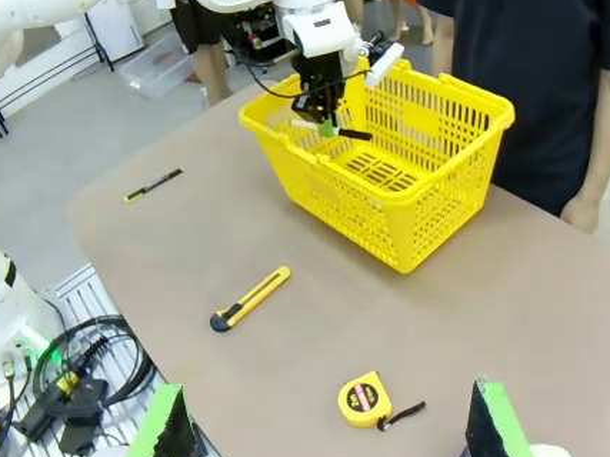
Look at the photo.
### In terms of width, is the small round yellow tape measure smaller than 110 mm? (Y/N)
Y

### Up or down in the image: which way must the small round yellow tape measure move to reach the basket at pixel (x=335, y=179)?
up

